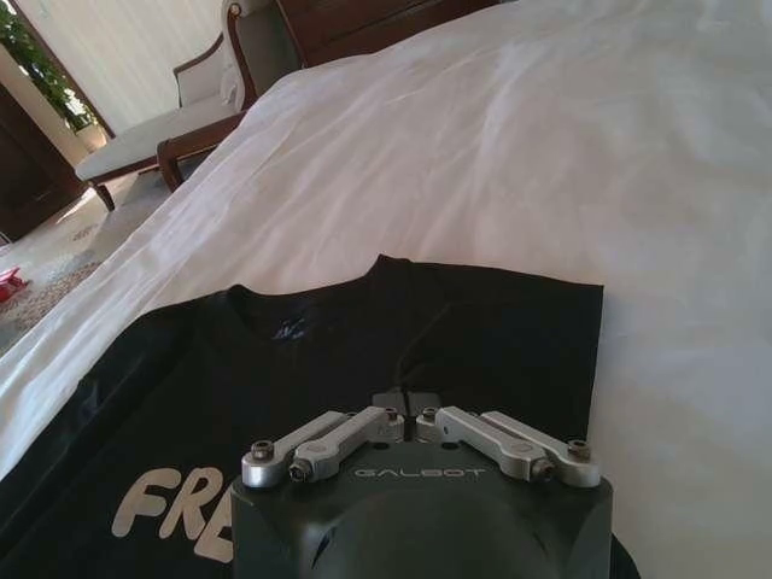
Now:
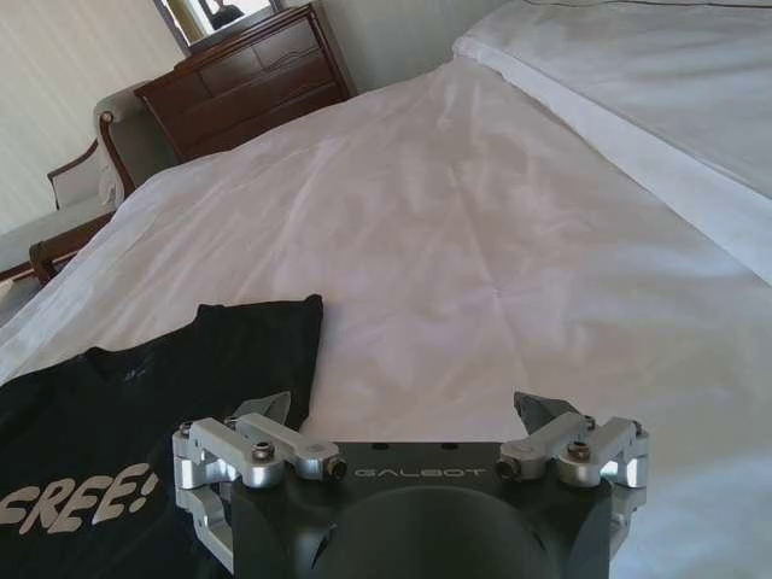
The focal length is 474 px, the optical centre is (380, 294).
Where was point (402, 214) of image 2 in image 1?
[682, 159]
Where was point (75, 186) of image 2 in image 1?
[198, 83]
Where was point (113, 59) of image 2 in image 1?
out of view
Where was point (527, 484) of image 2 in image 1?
on the gripper
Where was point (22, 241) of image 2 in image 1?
[147, 136]
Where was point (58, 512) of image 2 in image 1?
[205, 519]
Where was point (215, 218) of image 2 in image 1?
[371, 134]
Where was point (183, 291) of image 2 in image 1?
[343, 225]
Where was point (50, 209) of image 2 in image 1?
[173, 105]
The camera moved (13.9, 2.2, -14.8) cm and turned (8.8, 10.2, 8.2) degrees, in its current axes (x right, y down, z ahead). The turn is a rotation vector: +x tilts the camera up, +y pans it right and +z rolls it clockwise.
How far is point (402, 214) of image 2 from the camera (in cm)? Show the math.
Match in image 1: (682, 159)
Lens distortion: small
With the camera's turn undone = (682, 159) rotated by (-8.8, -10.2, -8.2) degrees = (553, 212)
Parallax in x = 553 - 402 = 151 px
Pixels from centre = 553 - 380 = 173 px
Depth = (focal length · move right - pixels from centre · move ahead) / parallax = (474 · 13.9 - 173 · (-14.8)) / 151 = (6588.6 - (-2560.4)) / 151 = 9149 / 151 = 60.6 cm
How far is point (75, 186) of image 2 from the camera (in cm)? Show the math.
Match in image 1: (198, 83)
Lens distortion: small
With the camera's turn undone = (198, 83) rotated by (-8.8, -10.2, -8.2) degrees = (81, 185)
Parallax in x = 81 - 75 = 6 px, too small to triangulate
Estimated depth ≈ 340.2 cm
